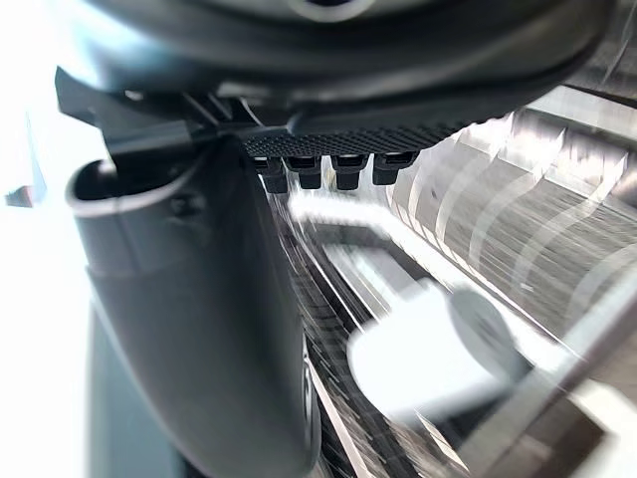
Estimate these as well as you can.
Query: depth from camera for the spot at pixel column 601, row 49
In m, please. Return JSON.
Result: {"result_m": 0.173}
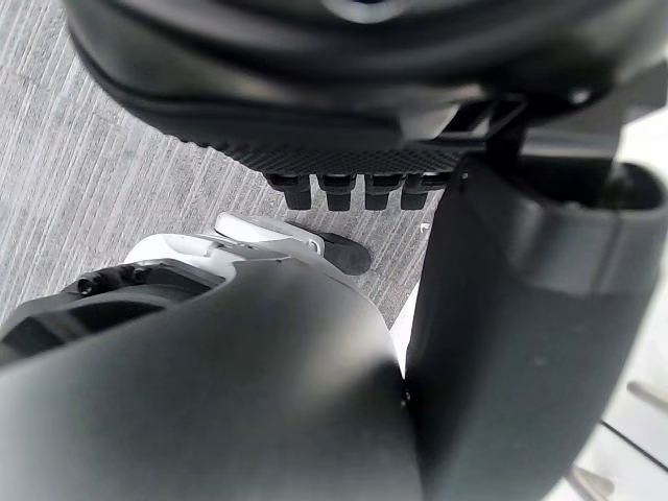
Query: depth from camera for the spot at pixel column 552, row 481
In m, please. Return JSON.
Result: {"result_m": 0.065}
